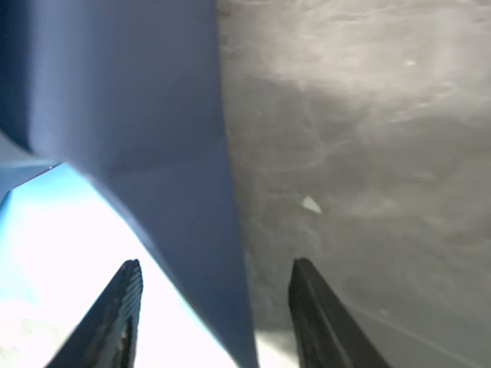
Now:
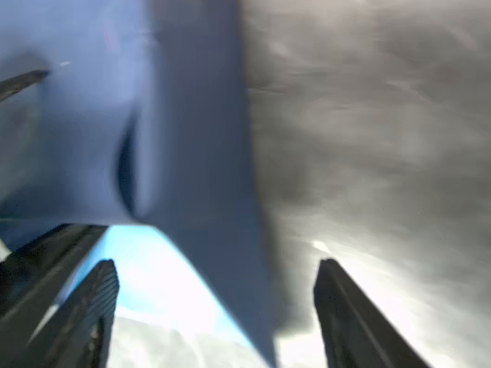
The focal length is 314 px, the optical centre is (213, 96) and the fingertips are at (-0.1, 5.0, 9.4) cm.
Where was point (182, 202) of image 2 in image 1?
[112, 112]
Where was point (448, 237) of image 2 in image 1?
[489, 183]
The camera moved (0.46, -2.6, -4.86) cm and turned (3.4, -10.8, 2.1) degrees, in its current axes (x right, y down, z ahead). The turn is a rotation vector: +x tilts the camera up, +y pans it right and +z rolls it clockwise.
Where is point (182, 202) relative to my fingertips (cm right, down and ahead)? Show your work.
Match in image 1: (112, 112)
Lens distortion: small, but non-square pixels can throw off triangulation
Depth ≈ 11.5 cm
Right of the camera ≈ -1.1 cm
Down from the camera ≈ 3.7 cm
From the fingertips = (right, down, depth) − fingertips = (-1.1, 3.7, 11.5) − (-0.1, 5.0, 9.4) = (-1.0, -1.3, 2.1) cm
Would the fingertips close on that exact spot? no
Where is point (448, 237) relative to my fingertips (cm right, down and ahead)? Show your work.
Match in image 1: (489, 183)
Lens distortion: small
Corrected for the turn = (489, 183) rotated by (-3.4, 10.8, -2.1) degrees = (629, 212)
Parallax in x = 629 − 448 = 181 px
Pixels from centre = 629 − 213 = 416 px
Depth = (focal length × move right − pixels from centre × move ahead) ÷ parallax = (314 × 0.46 − 416 × (-4.86)) ÷ 181 = (144.44 − (-2021.76)) ÷ 181 = 2166.2 ÷ 181 = 12.0 cm
Right of the camera ≈ 9.0 cm
Down from the camera ≈ 5.1 cm
From the fingertips = (right, down, depth) − fingertips = (9.0, 5.1, 12.0) − (-0.1, 5.0, 9.4) = (9.1, 0.1, 2.6) cm
Would the fingertips close on that exact spot? no
